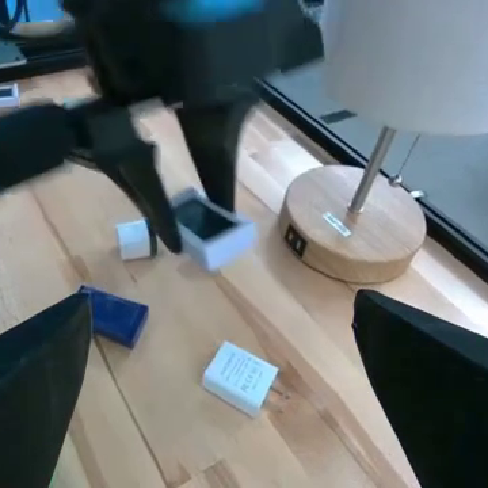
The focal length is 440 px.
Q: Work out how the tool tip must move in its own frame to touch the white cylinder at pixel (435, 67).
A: 136 mm right, 61 mm up and 188 mm forward
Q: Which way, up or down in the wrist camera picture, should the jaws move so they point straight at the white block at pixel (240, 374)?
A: down
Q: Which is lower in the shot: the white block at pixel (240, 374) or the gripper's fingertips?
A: the white block at pixel (240, 374)
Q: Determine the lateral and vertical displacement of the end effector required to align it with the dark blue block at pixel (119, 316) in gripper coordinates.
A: 69 mm left and 126 mm down
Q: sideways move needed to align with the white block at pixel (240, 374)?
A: 25 mm right
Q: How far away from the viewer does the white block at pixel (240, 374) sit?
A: 324 mm
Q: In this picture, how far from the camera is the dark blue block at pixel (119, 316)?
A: 357 mm
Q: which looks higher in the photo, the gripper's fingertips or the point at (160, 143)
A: the point at (160, 143)
